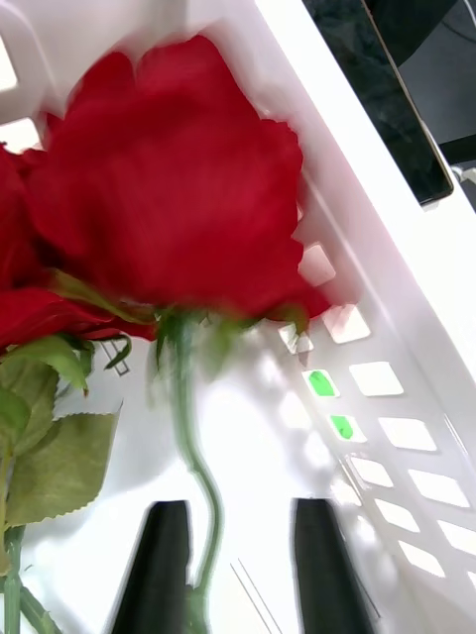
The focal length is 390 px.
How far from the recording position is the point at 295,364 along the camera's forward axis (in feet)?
0.653

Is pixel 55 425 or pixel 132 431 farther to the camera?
pixel 132 431

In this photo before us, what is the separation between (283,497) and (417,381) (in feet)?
0.330

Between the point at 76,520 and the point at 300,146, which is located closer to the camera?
the point at 300,146

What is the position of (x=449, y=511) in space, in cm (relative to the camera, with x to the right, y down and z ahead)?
(8.7, 7.8, 15.5)

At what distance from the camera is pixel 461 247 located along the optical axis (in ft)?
0.883

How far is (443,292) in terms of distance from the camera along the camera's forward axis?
116 mm

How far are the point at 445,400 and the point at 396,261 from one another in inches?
1.99

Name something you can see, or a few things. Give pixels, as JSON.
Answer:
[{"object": "red flower", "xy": [168, 188]}]

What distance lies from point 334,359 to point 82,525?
0.435 feet

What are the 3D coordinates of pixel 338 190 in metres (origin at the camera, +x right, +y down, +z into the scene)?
(0.033, -0.040, 0.123)

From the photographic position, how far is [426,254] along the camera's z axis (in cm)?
11.7

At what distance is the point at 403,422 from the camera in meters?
0.152

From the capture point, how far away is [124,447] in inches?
7.08

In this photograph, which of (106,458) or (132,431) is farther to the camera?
(132,431)

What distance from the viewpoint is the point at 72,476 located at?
0.139 metres

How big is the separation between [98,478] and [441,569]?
6.40 inches

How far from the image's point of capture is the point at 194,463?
186 millimetres
